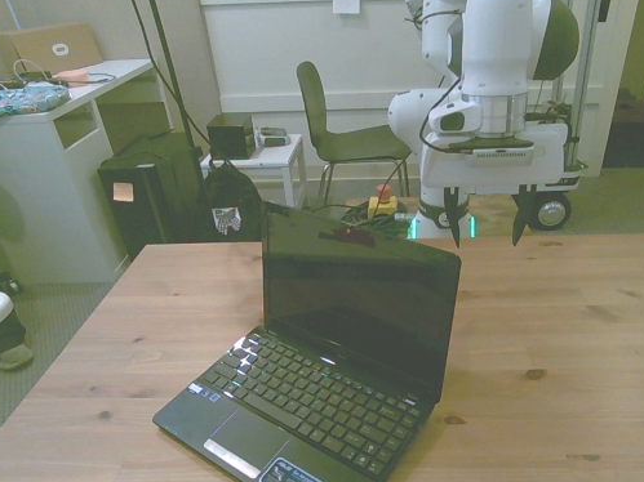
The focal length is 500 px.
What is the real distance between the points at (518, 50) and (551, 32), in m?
0.106
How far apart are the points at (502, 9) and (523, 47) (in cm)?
5.0
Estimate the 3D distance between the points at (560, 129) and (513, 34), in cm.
15.1
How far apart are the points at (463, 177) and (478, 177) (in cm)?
2.0
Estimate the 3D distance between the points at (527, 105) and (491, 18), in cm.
11.7
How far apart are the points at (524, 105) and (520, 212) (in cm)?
15.3
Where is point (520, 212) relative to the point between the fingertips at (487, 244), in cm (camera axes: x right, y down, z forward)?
4.0, -4.4, -3.7
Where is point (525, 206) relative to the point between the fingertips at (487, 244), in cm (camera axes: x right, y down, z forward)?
4.6, -5.1, -4.1
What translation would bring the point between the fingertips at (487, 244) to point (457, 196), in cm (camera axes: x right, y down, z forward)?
-5.3, -6.6, -4.4
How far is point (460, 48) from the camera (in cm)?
66.5
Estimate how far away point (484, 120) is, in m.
0.645
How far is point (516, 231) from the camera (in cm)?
74.3
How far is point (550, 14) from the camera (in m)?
0.676
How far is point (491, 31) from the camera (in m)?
0.598
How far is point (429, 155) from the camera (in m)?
0.685
